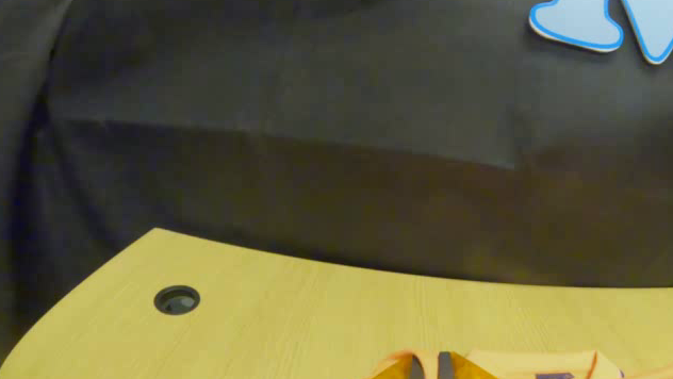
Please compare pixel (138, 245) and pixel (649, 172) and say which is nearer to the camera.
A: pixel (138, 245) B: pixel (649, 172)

B: pixel (649, 172)

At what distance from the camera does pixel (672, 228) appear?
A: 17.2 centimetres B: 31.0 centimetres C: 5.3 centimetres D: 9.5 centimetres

B: 31.0 centimetres

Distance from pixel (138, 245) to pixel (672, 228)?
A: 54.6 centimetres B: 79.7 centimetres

B: 79.7 centimetres

